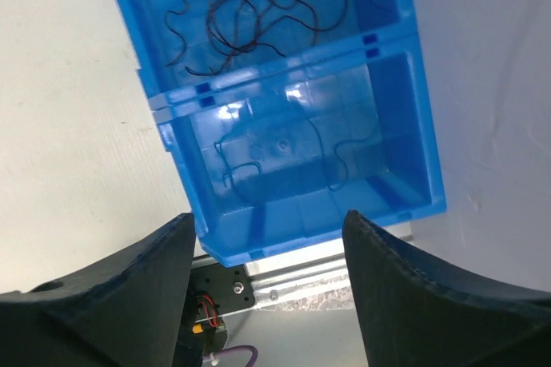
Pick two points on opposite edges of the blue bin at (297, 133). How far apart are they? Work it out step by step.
True span ≈ 24.3 cm
Edge pixels: (158, 127), (421, 60)
Span in pixels = √((421 - 158)² + (127 - 60)²) = 271 px
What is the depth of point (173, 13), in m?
0.360
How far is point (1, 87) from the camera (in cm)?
38.4
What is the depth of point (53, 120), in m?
0.393
